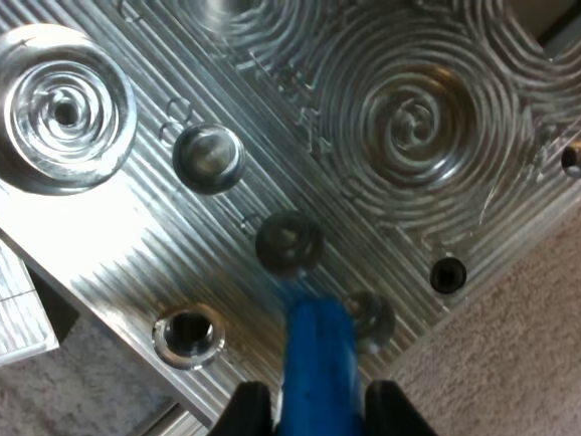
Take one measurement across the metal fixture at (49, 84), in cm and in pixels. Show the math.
Physical span ~ 4.0 cm
Opposite edges: (49, 25), (49, 193)
Span in the image = 193 - 25 = 168 px
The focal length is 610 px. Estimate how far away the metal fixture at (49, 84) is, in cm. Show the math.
Distance = focal length * physical span / span in the image = 610 * 4.0 / 168 = 14.5 cm
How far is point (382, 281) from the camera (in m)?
0.169
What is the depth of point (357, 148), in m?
0.161
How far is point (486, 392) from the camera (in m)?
0.245
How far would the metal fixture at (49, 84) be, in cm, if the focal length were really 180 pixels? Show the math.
Distance = focal length * physical span / span in the image = 180 * 4.0 / 168 = 4.3 cm
